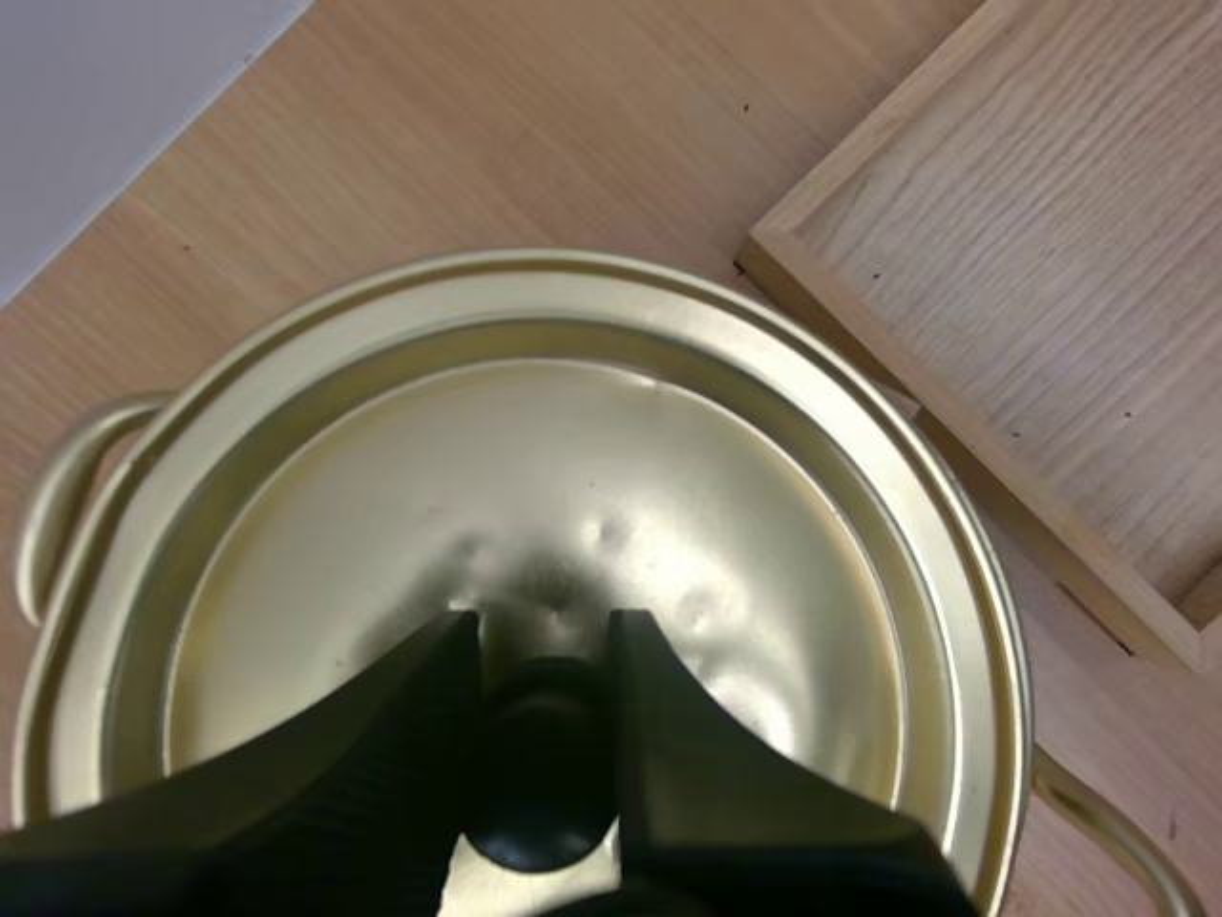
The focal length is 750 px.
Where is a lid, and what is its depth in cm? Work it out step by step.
Position in the image: (541, 440)
Endpoints: (93, 515), (1009, 602)
Size in the image = √((1009 - 93)² + (602 - 515)²) = 920 px
Actual size ≈ 16.2 cm
Depth = focal length × actual size / size in the image = 750 × 16.2 / 920 = 13.2 cm
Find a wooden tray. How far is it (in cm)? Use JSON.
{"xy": [1003, 243], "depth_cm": 20.6}
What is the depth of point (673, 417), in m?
0.142
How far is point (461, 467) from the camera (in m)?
0.141
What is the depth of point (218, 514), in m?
0.136
